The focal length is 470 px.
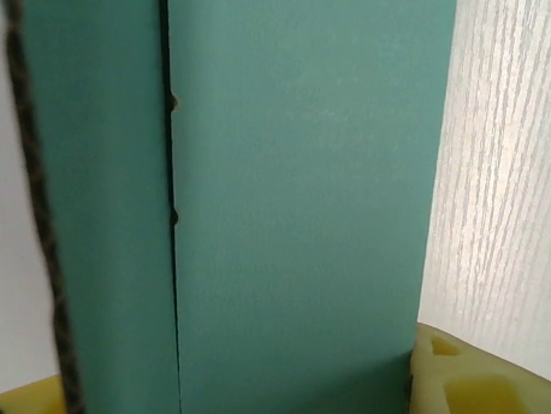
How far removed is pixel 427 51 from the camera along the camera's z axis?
0.220 ft

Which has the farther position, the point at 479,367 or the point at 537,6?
the point at 537,6

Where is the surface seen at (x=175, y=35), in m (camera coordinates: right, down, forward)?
(-0.014, -0.023, 0.063)

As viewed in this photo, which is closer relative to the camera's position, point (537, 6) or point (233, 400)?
point (233, 400)

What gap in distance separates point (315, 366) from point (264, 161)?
0.115 feet

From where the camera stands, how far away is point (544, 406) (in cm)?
6.5

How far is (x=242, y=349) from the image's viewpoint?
0.077m

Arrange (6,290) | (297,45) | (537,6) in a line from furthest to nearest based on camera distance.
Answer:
1. (6,290)
2. (537,6)
3. (297,45)

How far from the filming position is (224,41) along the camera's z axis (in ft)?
0.208

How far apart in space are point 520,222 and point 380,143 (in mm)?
138

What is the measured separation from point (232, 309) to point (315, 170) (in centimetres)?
2.6

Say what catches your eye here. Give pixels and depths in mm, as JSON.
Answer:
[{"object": "box", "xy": [307, 135], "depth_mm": 69}]

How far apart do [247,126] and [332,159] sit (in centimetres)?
1.4

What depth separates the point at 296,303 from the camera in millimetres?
76

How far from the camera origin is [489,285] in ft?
0.624

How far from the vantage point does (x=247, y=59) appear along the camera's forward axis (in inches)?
2.54

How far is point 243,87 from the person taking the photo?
6.6cm

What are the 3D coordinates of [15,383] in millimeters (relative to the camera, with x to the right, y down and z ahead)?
(-110, 75, 203)
